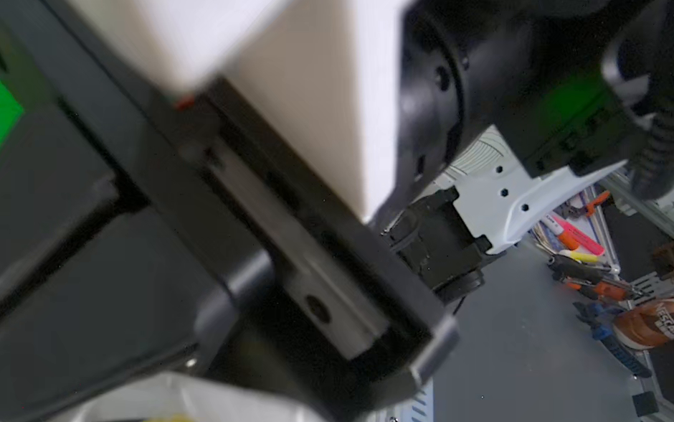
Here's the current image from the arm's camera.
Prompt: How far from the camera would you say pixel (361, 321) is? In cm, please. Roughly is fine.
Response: Approx. 8 cm.

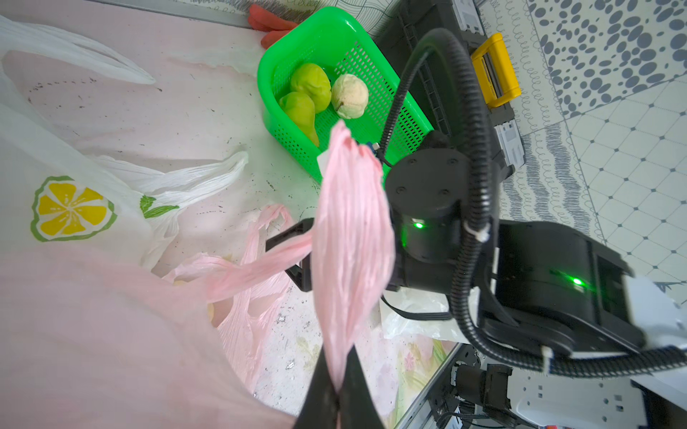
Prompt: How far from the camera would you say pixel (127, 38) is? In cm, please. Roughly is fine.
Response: Approx. 30 cm.

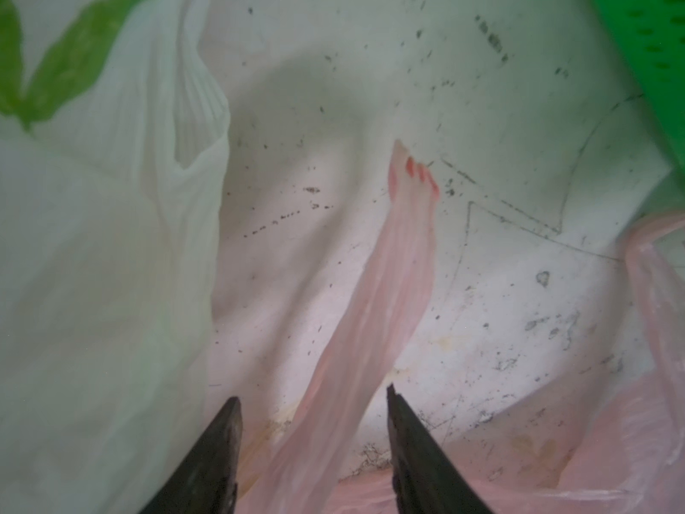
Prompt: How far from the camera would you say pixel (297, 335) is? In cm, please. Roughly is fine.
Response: Approx. 12 cm.

